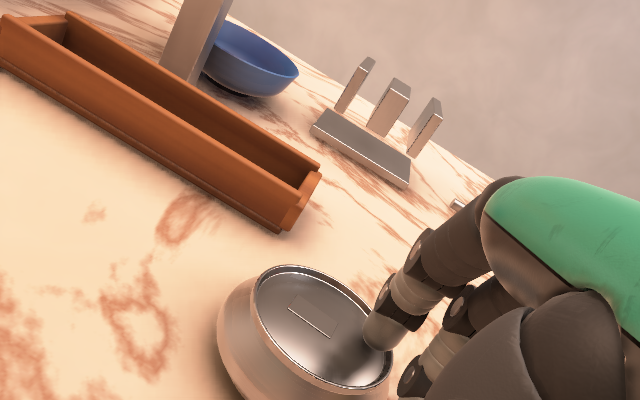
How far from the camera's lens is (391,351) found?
0.806ft

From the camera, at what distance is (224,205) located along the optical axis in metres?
0.344

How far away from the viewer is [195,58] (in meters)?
0.433

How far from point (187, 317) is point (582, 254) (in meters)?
0.192

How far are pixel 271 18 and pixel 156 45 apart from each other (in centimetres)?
304.5

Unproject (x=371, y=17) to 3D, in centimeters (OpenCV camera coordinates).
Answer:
(32.7, -115.8, 326.7)

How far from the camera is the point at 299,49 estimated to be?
134.82 inches

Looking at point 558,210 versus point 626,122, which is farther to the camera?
point 626,122

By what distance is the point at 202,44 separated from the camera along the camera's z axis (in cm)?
42.7

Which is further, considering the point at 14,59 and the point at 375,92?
the point at 375,92

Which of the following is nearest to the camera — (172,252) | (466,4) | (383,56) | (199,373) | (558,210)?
(558,210)

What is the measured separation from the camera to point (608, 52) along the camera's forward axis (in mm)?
3089

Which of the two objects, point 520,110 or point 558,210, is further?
point 520,110

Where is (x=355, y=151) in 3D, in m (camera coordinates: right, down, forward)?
(0.037, -0.051, 0.541)

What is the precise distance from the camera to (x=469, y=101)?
334.2cm

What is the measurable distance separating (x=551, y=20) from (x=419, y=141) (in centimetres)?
303.9

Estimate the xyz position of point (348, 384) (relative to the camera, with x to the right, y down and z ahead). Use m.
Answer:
(0.012, 0.078, 0.217)

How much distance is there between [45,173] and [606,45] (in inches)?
137.09

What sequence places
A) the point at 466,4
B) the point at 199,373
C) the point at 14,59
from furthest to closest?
1. the point at 466,4
2. the point at 14,59
3. the point at 199,373

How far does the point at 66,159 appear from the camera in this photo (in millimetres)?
296

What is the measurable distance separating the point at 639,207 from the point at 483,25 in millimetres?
3376

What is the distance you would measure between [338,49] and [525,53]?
1167 millimetres

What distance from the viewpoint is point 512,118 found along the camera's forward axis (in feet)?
10.928
